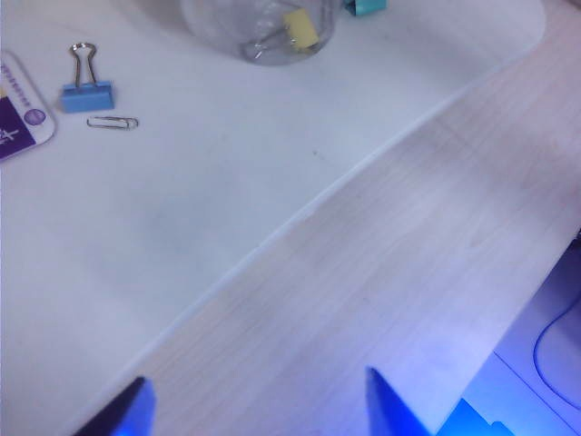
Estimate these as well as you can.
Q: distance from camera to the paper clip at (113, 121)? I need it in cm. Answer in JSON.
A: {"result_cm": 23.9}
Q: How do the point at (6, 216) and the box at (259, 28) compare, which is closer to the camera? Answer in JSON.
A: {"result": "point at (6, 216)"}
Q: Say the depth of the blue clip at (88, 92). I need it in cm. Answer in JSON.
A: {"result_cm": 23.6}
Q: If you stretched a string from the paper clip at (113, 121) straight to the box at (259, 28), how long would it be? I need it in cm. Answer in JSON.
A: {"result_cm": 11.6}
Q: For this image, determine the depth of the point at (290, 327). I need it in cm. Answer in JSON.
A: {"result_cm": 27.2}
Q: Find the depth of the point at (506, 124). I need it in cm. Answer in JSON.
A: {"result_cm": 36.5}
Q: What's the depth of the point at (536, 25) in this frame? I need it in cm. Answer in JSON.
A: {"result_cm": 32.8}
